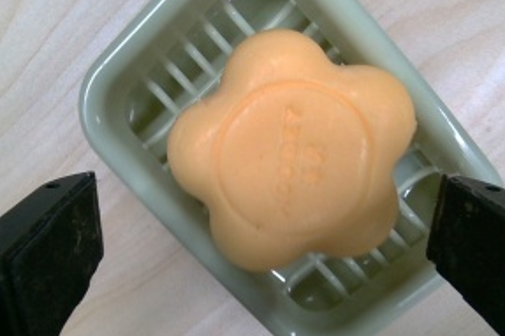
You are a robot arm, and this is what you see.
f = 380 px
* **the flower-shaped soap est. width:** 6.0 centimeters
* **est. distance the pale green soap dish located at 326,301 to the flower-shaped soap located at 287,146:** 7.3 centimeters
